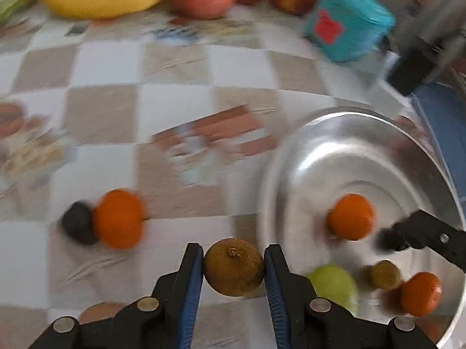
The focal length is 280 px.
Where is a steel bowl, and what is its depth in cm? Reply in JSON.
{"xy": [317, 148], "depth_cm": 23.4}
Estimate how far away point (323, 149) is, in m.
0.24
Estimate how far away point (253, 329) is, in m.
0.17
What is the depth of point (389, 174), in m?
0.25
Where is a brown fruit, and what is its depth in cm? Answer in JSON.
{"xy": [233, 267], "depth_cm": 11.0}
